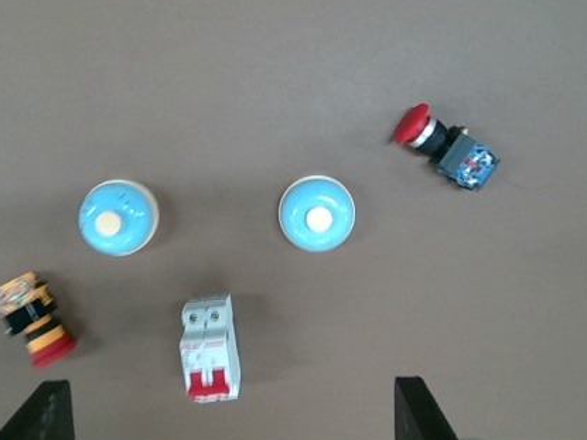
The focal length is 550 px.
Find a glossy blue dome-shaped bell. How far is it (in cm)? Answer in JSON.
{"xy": [317, 204], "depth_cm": 42.9}
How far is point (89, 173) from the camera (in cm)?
46.8
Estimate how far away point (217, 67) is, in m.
0.457
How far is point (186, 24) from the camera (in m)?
0.454
